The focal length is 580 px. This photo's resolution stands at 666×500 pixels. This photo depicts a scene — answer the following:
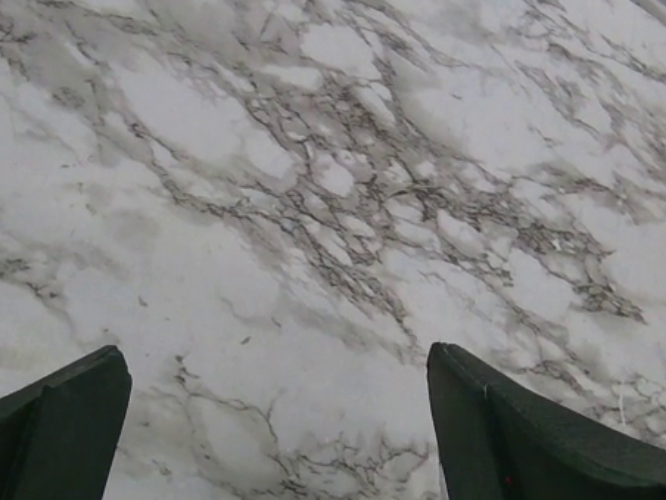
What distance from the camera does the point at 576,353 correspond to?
38.8 cm

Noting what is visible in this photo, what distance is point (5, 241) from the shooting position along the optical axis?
0.860 feet

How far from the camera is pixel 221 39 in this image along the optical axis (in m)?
0.35

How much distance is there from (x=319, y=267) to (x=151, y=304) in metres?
0.10

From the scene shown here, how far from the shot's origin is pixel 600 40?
0.53 m

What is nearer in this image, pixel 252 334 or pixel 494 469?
pixel 494 469

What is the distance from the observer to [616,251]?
44.0 centimetres

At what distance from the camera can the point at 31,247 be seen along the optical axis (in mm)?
266

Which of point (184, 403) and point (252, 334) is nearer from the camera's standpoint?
point (184, 403)

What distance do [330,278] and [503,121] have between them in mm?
198

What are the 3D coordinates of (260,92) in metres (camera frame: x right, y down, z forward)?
(-0.044, -0.095, 0.353)

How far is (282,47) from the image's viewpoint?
0.37 meters

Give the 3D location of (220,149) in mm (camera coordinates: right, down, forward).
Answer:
(-64, -56, 327)

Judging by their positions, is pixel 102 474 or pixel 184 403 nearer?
pixel 102 474

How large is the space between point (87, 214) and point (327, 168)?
142 mm

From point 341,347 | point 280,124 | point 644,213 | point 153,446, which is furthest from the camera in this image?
point 644,213

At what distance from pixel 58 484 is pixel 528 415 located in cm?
8.5

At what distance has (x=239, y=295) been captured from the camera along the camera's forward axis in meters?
0.30

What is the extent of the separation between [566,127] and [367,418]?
0.29m

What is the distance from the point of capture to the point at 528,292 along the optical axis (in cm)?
38.9

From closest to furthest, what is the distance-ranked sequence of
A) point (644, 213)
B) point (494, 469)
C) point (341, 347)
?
point (494, 469)
point (341, 347)
point (644, 213)

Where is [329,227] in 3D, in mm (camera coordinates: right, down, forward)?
(-3, -13, 340)

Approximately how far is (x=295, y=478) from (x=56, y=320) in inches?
5.43
